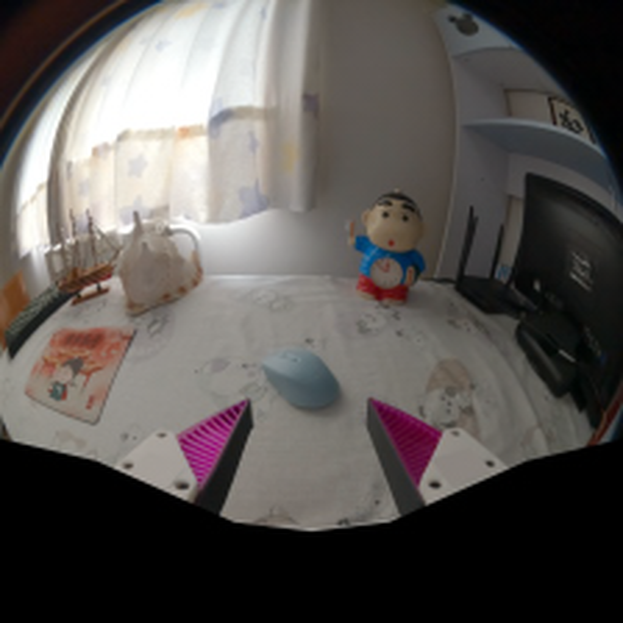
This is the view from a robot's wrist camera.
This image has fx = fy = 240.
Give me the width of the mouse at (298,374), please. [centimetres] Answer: Something like 5.8 centimetres.
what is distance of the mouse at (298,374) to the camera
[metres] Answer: Somewhere near 0.266 metres.
